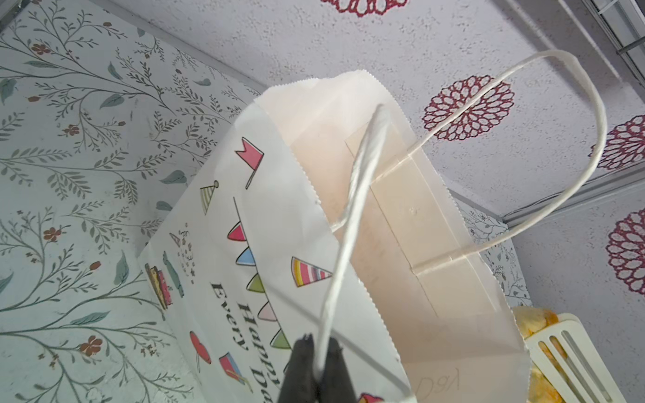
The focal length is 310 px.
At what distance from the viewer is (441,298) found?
244mm

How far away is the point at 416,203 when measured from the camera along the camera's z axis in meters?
0.247

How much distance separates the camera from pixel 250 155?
0.157 meters

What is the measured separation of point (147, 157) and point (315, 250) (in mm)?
325

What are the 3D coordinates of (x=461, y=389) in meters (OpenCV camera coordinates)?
(0.090, 0.113, 0.213)

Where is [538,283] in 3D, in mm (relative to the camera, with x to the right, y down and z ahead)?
(595, 210, 891)

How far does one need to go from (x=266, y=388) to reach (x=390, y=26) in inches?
19.34

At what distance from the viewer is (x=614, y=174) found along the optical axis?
78.2 centimetres

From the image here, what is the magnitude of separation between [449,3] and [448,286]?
1.361 ft

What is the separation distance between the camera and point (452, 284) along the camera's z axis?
0.778ft

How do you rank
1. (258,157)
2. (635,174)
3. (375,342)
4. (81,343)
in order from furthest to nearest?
(635,174)
(81,343)
(258,157)
(375,342)

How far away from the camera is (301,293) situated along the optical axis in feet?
0.513

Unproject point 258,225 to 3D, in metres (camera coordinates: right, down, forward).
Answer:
(-0.034, 0.011, 0.164)

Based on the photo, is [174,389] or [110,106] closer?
[174,389]

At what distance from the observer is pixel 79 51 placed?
14.82 inches

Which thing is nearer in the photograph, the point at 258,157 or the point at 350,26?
the point at 258,157

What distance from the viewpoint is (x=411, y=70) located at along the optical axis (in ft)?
1.823

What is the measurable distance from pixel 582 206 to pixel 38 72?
1144 mm

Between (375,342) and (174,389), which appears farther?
(174,389)

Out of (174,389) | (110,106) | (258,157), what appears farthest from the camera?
(110,106)

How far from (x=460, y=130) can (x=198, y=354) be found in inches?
24.96

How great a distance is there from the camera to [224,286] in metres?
0.204

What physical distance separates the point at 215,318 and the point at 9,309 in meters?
0.192
